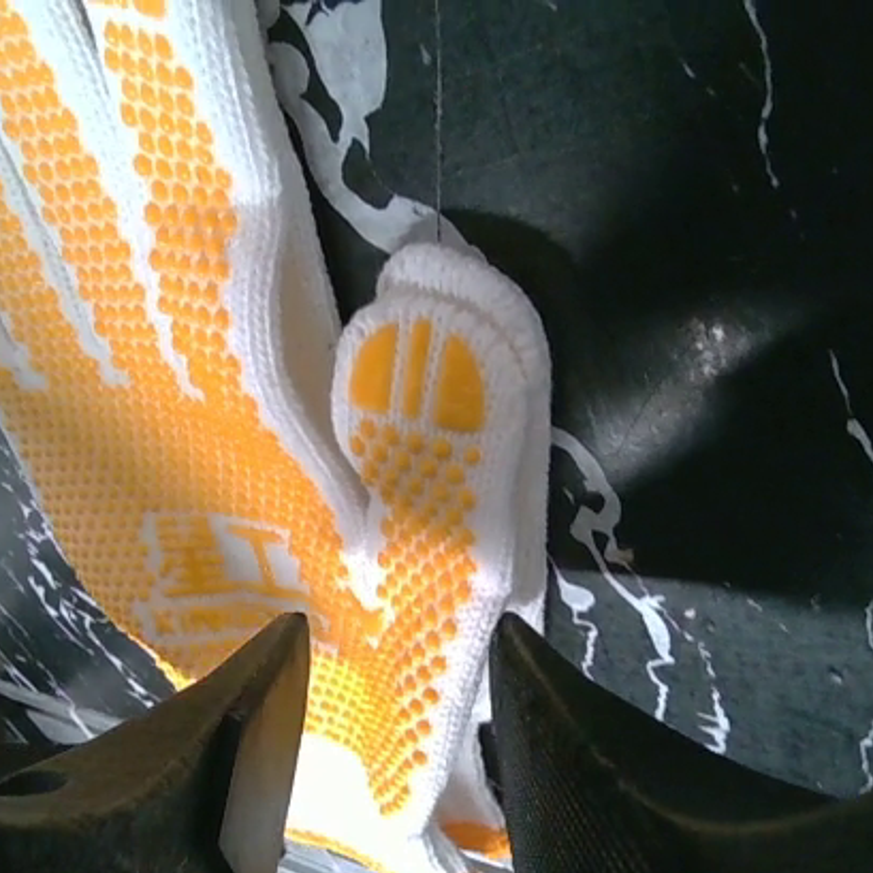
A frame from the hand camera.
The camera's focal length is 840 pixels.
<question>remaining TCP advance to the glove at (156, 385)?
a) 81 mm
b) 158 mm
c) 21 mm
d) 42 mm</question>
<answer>d</answer>
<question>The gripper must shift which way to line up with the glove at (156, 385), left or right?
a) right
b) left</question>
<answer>b</answer>
